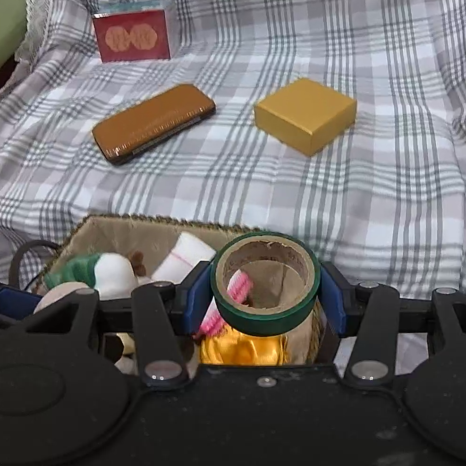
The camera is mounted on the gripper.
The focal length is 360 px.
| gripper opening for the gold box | 0.091 meters |
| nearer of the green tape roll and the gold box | the green tape roll |
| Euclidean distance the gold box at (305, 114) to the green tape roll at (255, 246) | 0.251 meters |
